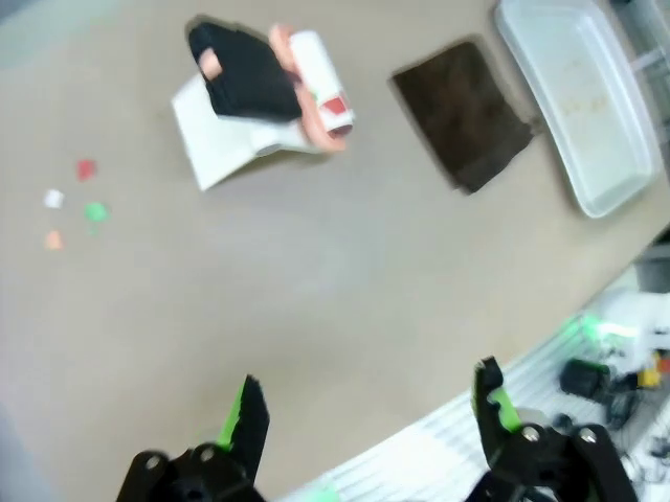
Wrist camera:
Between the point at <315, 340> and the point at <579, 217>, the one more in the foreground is the point at <315, 340>.
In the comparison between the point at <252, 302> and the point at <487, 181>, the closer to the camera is the point at <252, 302>.
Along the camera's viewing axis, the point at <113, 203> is 0.335 metres out.
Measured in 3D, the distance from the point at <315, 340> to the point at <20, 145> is 0.397 metres.
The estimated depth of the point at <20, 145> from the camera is 0.303 metres.
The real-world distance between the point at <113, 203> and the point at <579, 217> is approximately 0.618 metres.
